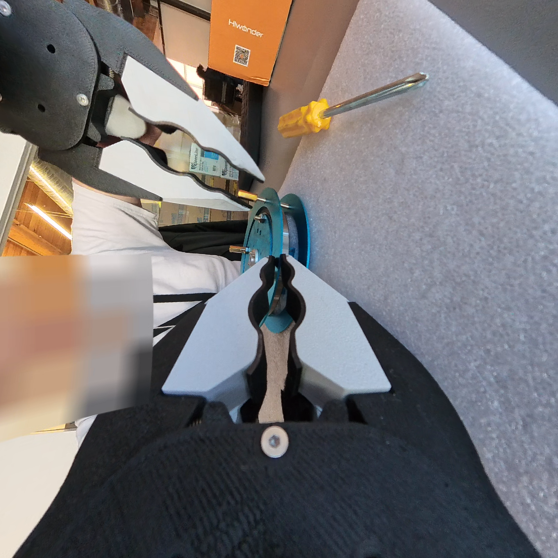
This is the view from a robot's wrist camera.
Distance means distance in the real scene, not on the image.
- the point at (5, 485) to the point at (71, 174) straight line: 307.2 centimeters.
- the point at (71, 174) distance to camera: 15.2 centimeters.
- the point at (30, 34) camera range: 12.1 centimeters.
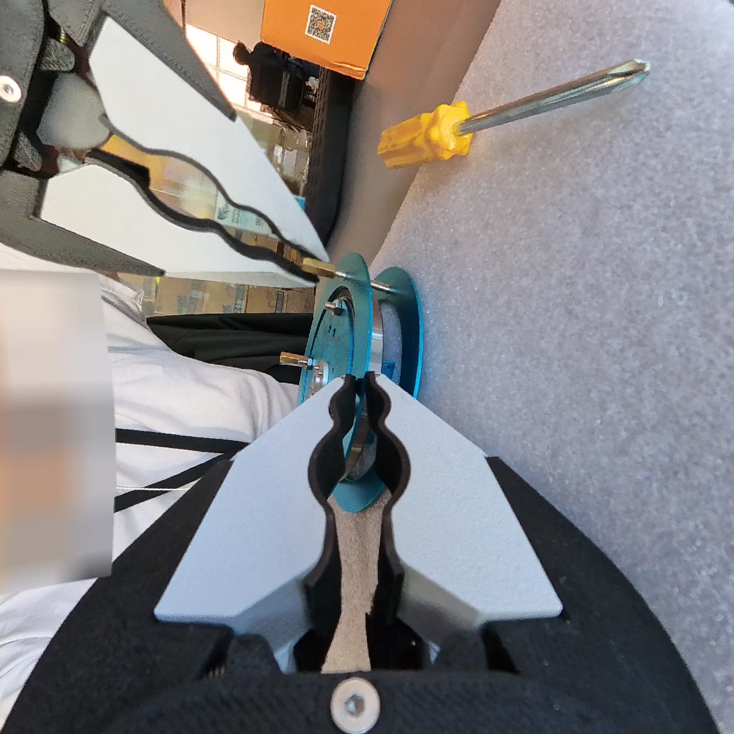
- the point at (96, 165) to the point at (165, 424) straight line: 36.8 centimeters.
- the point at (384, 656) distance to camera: 14.1 centimeters.
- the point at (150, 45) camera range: 13.7 centimeters.
